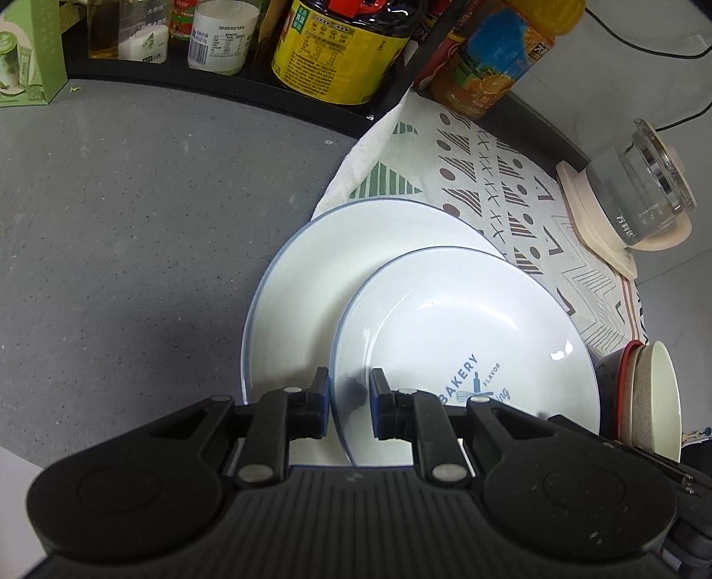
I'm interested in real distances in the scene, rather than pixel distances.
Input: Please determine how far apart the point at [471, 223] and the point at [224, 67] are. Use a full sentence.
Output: A string stretched from the point at [471, 223] to the point at [224, 67] would measure 26.1 cm.
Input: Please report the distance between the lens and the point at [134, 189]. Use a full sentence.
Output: The camera sees the point at [134, 189] at a depth of 17.8 cm.
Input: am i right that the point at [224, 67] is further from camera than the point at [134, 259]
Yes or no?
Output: yes
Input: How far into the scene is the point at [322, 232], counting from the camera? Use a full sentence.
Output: The scene depth at the point at [322, 232] is 16.2 cm.
